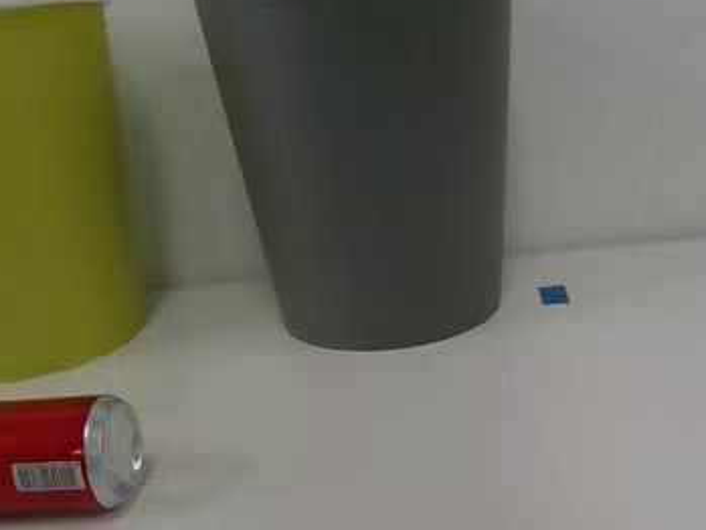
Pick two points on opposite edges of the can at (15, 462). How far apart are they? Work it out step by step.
Physical size ≈ 5.2 cm
Opposite edges: (13, 401), (17, 516)
Size in pixels = √((17 − 13)² + (516 − 401)²) = 115 px
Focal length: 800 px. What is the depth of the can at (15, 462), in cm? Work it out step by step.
Distance = focal length × physical size / size in pixels = 800 × 5.2 / 115 = 36.2 cm
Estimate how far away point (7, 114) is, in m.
0.46
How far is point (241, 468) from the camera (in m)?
0.39
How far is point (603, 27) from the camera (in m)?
0.59
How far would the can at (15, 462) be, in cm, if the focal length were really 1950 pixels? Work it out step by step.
Distance = focal length × physical size / size in pixels = 1950 × 5.2 / 115 = 88.2 cm
